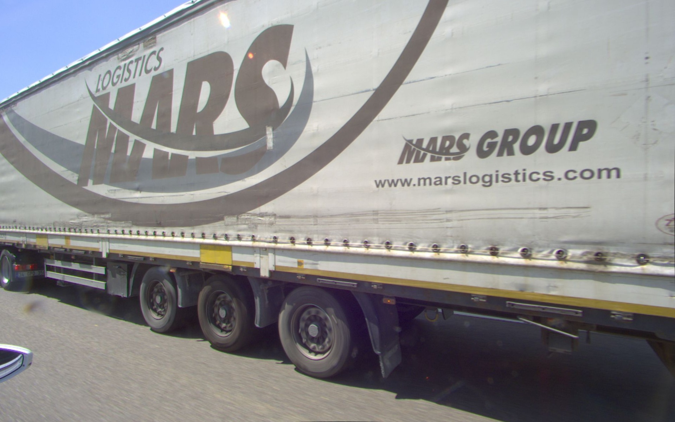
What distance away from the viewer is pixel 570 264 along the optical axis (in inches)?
84.4

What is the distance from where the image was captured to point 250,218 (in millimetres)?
3590

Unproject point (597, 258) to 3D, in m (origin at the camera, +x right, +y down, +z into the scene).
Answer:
(1.58, 0.24, 2.10)

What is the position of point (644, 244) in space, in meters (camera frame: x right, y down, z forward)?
(1.75, 0.15, 1.98)

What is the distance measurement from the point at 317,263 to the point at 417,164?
4.06 ft

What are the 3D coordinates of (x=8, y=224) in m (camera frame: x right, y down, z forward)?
(-7.05, 0.14, 7.39)

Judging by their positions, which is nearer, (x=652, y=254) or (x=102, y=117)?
(x=652, y=254)

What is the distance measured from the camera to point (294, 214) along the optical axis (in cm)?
328

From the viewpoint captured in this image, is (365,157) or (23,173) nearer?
(365,157)

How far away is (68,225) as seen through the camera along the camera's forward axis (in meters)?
5.88

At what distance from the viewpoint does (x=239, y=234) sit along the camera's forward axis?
3673mm

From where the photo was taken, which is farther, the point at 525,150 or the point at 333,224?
the point at 333,224

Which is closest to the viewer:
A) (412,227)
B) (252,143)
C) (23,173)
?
(412,227)

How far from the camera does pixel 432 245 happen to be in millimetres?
2605

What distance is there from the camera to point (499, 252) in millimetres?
2357

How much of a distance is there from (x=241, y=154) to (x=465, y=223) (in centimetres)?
239

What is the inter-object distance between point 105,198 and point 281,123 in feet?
11.4

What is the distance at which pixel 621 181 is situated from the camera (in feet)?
6.67

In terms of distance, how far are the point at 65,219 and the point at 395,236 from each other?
6.08 metres

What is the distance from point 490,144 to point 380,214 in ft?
3.13

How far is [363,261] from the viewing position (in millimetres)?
2908

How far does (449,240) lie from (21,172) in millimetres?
8480

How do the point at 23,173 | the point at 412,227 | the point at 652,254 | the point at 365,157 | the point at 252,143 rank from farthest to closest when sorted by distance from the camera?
the point at 23,173 > the point at 252,143 > the point at 365,157 > the point at 412,227 > the point at 652,254
